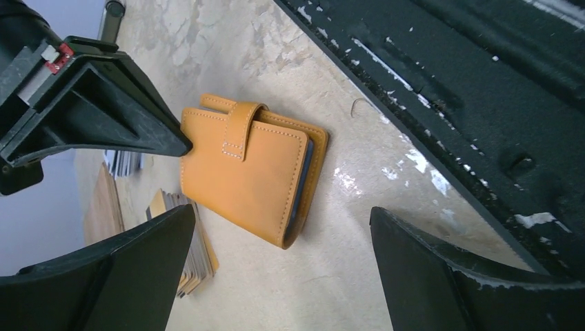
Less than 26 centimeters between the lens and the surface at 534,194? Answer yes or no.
yes

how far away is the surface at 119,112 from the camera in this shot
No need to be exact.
~20 centimeters

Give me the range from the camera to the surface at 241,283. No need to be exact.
~24 centimeters

